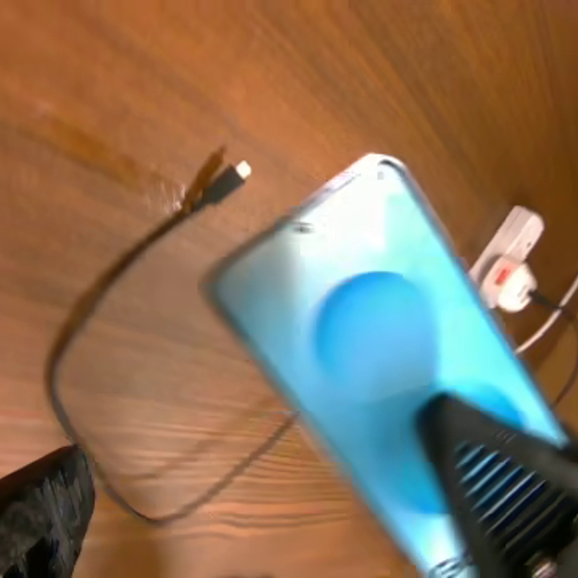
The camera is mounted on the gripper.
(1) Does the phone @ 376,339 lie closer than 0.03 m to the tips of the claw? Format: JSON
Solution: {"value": false}
